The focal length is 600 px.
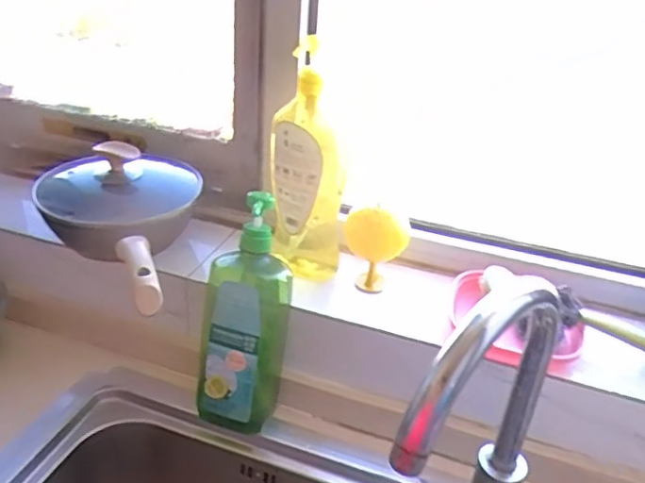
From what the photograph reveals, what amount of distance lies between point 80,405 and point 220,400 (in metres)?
0.208

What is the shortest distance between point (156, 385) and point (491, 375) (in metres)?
0.425

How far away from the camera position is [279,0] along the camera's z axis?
0.769 metres

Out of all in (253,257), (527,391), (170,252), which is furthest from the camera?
(170,252)

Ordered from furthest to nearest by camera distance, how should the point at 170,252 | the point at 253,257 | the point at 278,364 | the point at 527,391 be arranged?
1. the point at 170,252
2. the point at 278,364
3. the point at 253,257
4. the point at 527,391

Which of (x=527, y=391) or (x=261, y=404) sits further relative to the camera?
(x=261, y=404)

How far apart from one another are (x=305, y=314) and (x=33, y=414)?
406 mm

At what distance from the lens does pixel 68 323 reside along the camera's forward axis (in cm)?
85.9

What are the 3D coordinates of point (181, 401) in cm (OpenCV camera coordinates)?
(-18.2, 20.7, 77.1)

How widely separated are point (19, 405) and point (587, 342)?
2.374 ft

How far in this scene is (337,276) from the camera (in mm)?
763

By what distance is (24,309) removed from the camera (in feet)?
2.853

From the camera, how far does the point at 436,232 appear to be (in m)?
0.770

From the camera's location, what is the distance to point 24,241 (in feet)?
2.722

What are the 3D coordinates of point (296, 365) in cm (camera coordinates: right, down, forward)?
(-3.2, 15.2, 73.2)

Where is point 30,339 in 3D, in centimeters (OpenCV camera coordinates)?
(-41.8, 14.0, 85.5)

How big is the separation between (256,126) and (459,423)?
0.480 metres

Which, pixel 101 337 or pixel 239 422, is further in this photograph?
pixel 101 337

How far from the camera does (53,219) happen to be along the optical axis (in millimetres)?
706

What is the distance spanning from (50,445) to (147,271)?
0.260 metres

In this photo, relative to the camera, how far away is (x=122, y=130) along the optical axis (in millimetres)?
919

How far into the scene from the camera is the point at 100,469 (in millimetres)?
820

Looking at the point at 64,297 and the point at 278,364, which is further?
the point at 64,297
